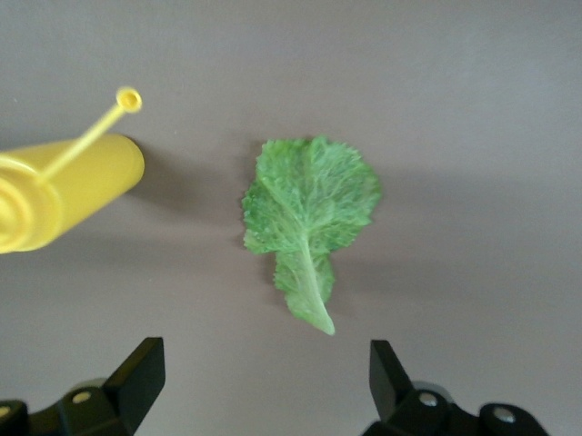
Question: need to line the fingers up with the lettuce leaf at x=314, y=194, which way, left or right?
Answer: right

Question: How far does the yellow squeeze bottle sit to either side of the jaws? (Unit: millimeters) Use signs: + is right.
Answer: -101

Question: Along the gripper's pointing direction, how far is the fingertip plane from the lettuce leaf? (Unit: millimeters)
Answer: 139

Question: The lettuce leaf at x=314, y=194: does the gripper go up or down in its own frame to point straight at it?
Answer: up

